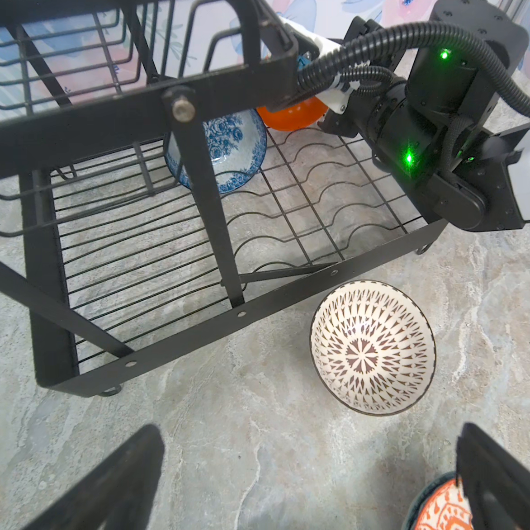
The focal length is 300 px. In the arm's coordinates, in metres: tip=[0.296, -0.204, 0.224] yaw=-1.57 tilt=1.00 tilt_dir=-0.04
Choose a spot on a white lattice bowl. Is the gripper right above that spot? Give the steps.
White lattice bowl: at (372, 340)
Going straight down, the gripper lands at: (292, 452)
Offset right in the picture ≈ 0.082 m
Offset up in the picture ≈ 0.093 m
Picture right, in the arm's axes = (cos(yaw), sin(yaw)) = (cos(-1.57), sin(-1.57)) = (0.001, -1.000)
Picture up, in the arm's axes = (-sin(yaw), cos(yaw)) = (1.000, 0.001)
Move = offset right · picture right + offset up · picture up = 0.082 · (0.001, -1.000) + 0.093 · (1.000, 0.001) = (0.093, -0.082) m
Goal = tip + move = (0.296, -0.204) + (0.093, -0.082) = (0.389, -0.286) m
Distance to move = √(0.093² + (-0.082)²) = 0.124 m
Lined up (within 0.02 m)? 0.124 ≥ 0.02, so no
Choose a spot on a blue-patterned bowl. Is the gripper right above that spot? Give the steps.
Blue-patterned bowl: at (237, 131)
Going straight down, the gripper lands at: (292, 452)
Offset right in the picture ≈ -0.077 m
Offset up in the picture ≈ 0.329 m
Picture right, in the arm's axes = (cos(yaw), sin(yaw)) = (cos(-1.57), sin(-1.57)) = (0.001, -1.000)
Picture up, in the arm's axes = (-sin(yaw), cos(yaw)) = (1.000, 0.001)
Move = offset right · picture right + offset up · picture up = -0.077 · (0.001, -1.000) + 0.329 · (1.000, 0.001) = (0.329, 0.077) m
Goal = tip + move = (0.296, -0.204) + (0.329, 0.077) = (0.625, -0.127) m
Distance to move = √(0.329² + 0.077²) = 0.338 m
Lined up (within 0.02 m)? 0.338 ≥ 0.02, so no
